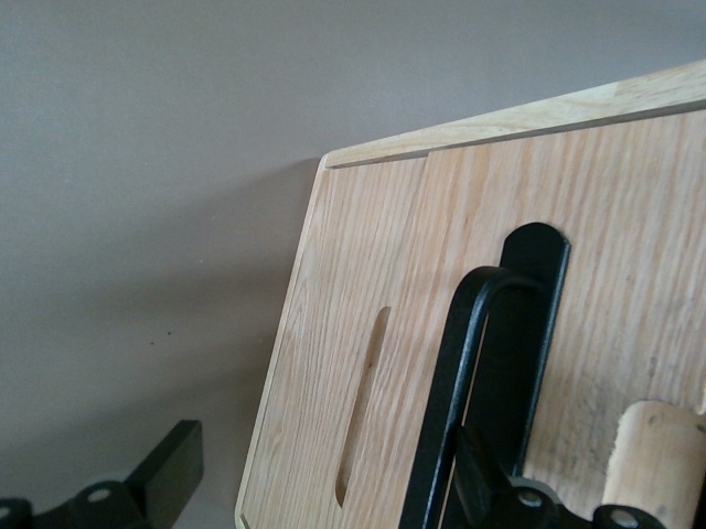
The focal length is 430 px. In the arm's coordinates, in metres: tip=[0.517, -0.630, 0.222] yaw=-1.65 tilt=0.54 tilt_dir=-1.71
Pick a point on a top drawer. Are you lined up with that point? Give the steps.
Top drawer: pixel (618, 254)
Going straight down, the gripper lands at: (202, 292)
Error right in the picture: about 0.078 m
Error up in the picture: about 0.060 m
Picture right, in the arm's axes = (cos(yaw), sin(yaw)) = (cos(-1.65), sin(-1.65)) = (-0.079, -0.997)
Picture up, in the arm's axes = (-sin(yaw), cos(yaw)) = (0.997, -0.079)
Move = error right * picture right + error up * picture up = 0.078 * (-0.079, -0.997) + 0.060 * (0.997, -0.079) = (0.054, -0.083) m
Goal = tip + move = (0.517, -0.630) + (0.054, -0.083) = (0.571, -0.713) m
Length of the move = sqrt(0.054^2 + (-0.083)^2) = 0.099 m
Lined up (within 0.02 m)? 0.099 >= 0.02, so no
